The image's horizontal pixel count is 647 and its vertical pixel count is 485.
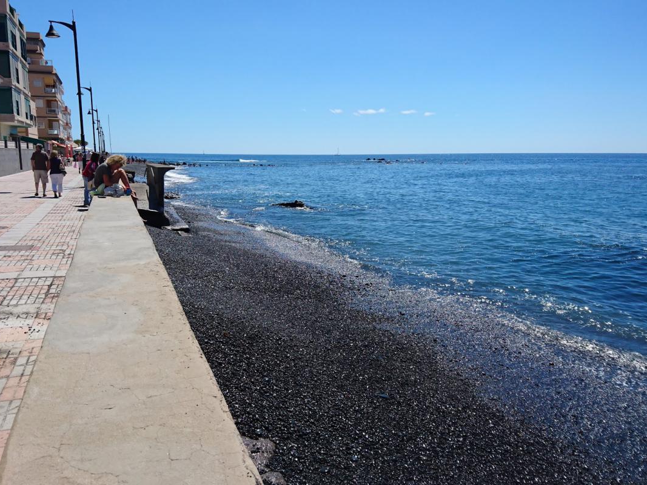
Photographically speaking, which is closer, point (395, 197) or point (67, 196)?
point (67, 196)

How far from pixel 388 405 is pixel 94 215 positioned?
7056 millimetres

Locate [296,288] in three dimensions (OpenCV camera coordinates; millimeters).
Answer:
(-552, 932, 9672)

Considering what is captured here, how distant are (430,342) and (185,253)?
6083mm

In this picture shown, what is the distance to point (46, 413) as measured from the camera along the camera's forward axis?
2.61m

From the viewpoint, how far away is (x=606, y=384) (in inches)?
265

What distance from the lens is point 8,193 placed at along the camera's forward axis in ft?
57.7

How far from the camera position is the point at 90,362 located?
323 centimetres

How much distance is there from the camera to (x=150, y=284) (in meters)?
4.98

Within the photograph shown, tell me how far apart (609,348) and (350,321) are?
13.9 feet

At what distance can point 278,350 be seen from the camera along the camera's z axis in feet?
20.1

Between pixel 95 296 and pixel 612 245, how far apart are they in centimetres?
1868

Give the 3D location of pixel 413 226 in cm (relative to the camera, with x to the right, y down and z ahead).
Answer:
(407, -74, 2194)

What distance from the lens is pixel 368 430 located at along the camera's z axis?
4.71 metres

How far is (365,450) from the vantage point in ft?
14.4

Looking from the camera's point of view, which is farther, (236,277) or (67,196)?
(67,196)

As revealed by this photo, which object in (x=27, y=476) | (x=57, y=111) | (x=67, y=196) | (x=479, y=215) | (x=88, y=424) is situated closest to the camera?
(x=27, y=476)

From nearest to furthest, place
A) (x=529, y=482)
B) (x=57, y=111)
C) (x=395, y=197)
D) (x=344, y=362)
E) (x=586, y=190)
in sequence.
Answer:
(x=529, y=482) → (x=344, y=362) → (x=395, y=197) → (x=586, y=190) → (x=57, y=111)

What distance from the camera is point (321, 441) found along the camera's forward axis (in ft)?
14.3

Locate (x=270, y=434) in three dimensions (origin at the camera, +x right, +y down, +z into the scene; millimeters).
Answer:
(-481, 1736, 4281)

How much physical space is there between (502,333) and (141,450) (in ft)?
23.8

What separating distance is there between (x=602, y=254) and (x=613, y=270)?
2558 millimetres
